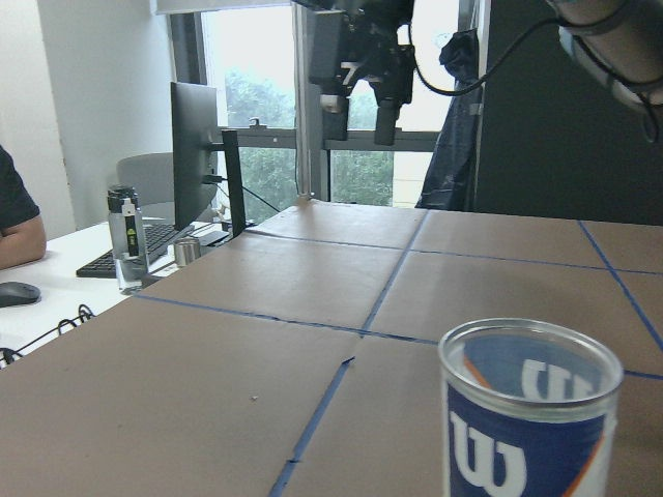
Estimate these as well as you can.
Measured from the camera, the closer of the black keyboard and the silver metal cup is the silver metal cup.
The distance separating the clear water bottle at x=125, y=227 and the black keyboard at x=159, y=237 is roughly 377 millimetres.
